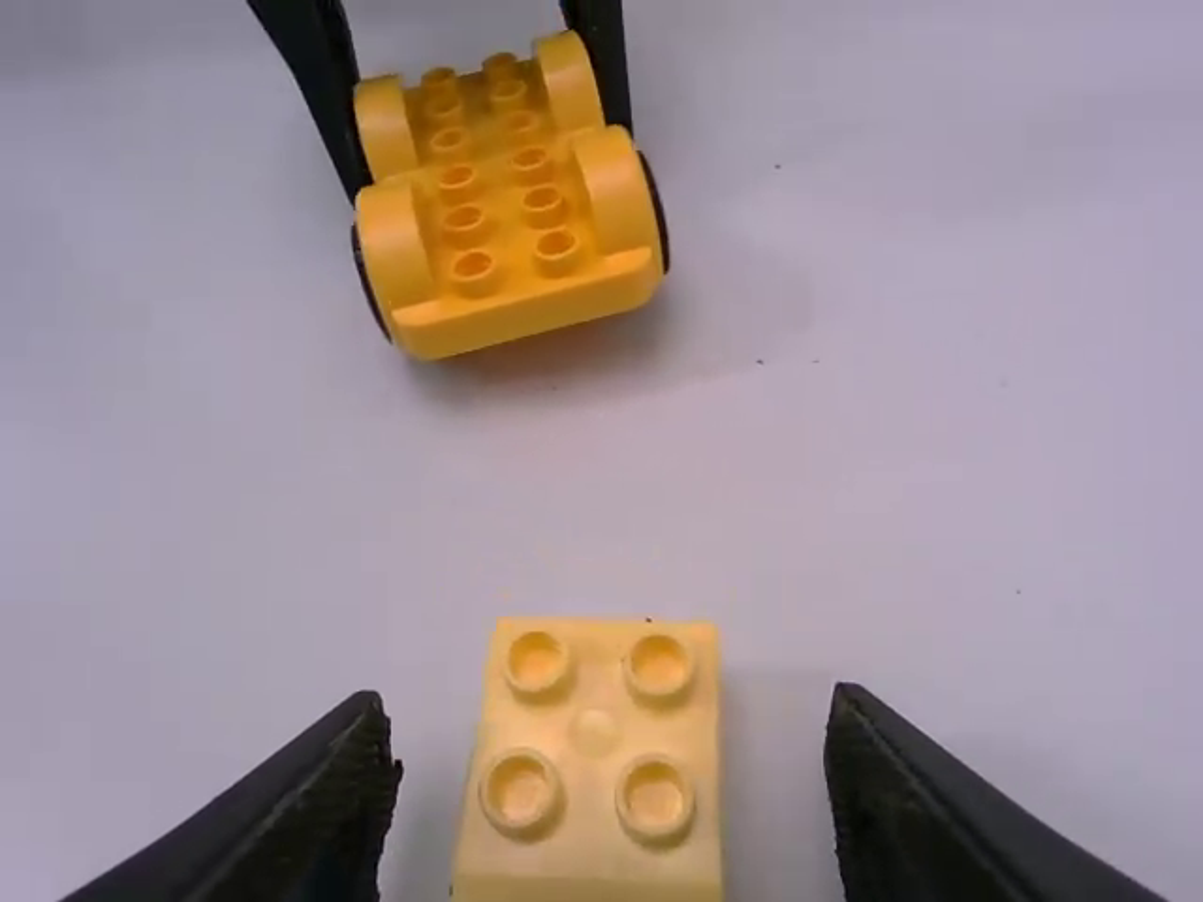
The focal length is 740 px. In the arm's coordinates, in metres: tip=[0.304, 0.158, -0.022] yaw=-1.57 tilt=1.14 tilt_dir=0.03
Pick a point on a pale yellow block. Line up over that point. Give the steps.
Pale yellow block: at (591, 735)
Spot straight below the gripper: (609, 729)
Error right in the image: about -0.002 m
Error up in the image: about -0.002 m
Image right, in the arm's axes = (cos(yaw), sin(yaw)) = (cos(-1.57), sin(-1.57)) = (0.001, -1.000)
Image up, in the arm's axes = (-sin(yaw), cos(yaw)) = (1.000, 0.001)
Move = error right * image right + error up * image up = -0.002 * (0.001, -1.000) + (-0.002) * (1.000, 0.001) = (-0.002, 0.002) m
New position = tip + move = (0.304, 0.158) + (-0.002, 0.002) = (0.302, 0.160) m
Length of the move = sqrt((-0.002)^2 + 0.002^2) = 0.003 m
Lined up before moving (within 0.02 m)? 0.003 < 0.02, so yes
